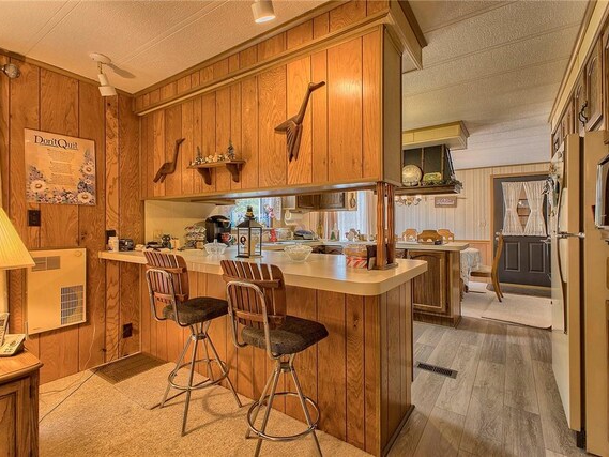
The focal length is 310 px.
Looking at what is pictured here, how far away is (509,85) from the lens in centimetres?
279

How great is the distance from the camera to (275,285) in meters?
1.38

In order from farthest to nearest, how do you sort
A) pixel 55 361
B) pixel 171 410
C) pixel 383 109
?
1. pixel 55 361
2. pixel 171 410
3. pixel 383 109

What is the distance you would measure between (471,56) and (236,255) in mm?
2371

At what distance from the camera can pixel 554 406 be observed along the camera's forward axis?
2092 millimetres

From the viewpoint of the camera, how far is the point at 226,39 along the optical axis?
2.10m

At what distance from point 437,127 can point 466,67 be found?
148 centimetres

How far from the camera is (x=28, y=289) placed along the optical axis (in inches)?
89.5

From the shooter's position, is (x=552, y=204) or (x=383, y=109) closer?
(x=383, y=109)

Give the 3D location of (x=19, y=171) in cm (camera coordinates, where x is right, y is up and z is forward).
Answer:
(-214, 43, 228)

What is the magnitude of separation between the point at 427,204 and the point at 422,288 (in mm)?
4105

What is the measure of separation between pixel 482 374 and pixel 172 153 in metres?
3.29

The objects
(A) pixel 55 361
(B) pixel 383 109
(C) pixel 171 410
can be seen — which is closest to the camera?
(B) pixel 383 109

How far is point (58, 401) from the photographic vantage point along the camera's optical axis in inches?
84.0

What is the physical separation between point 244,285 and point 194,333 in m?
0.85

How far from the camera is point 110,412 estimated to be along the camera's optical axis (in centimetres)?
200

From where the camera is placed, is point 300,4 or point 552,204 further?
point 552,204

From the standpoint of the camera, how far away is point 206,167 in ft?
8.14

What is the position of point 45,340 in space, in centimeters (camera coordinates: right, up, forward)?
(-203, -88, 239)

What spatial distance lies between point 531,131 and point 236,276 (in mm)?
4636

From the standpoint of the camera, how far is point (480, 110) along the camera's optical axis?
343cm

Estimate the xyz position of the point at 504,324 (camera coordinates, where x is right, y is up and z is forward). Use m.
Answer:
(2.48, -1.19, 3.80)

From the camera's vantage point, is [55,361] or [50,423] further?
[55,361]
